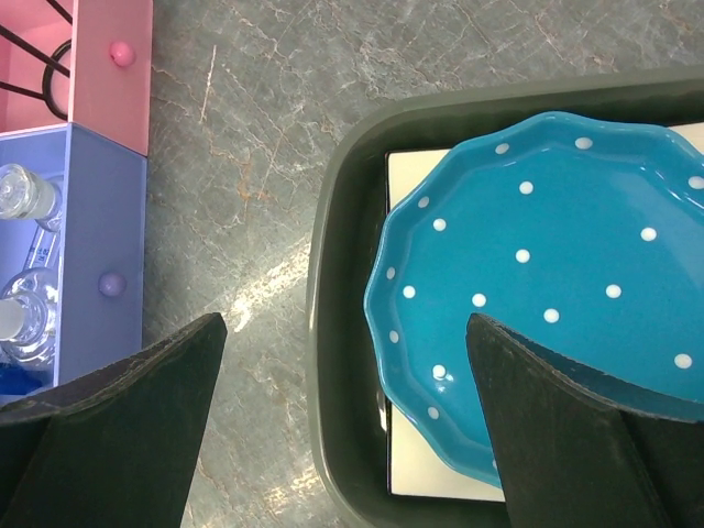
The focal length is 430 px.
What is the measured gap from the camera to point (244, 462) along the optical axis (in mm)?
322

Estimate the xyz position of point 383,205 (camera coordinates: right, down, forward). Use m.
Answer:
(0.023, -0.041, 0.298)

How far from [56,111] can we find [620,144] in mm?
455

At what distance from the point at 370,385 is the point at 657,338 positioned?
166 millimetres

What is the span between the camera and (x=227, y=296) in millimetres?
339

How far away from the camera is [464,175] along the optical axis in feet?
0.79

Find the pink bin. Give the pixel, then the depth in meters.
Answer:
[110,66], 0.337 meters

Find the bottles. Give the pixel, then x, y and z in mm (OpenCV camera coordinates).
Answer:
(24, 198), at (-217, -44, 283)

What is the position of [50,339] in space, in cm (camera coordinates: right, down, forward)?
(-22.1, 5.5, 31.4)

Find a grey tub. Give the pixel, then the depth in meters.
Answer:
[336,363], 0.267 meters

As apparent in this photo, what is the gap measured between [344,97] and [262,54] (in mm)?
85

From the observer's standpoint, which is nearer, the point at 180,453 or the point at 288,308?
the point at 180,453

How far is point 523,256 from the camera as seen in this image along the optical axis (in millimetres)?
234

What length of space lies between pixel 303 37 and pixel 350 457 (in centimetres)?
31.2

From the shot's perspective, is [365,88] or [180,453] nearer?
[180,453]

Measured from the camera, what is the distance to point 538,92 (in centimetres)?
23.0

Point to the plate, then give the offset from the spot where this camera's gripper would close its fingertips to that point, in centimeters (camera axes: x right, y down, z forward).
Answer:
(550, 275), offset (10.9, -1.5, 8.0)

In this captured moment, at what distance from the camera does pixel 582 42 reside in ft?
0.94

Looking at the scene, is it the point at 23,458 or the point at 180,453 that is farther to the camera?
the point at 180,453

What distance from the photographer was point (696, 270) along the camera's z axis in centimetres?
20.7

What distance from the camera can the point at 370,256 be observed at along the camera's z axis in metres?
0.30
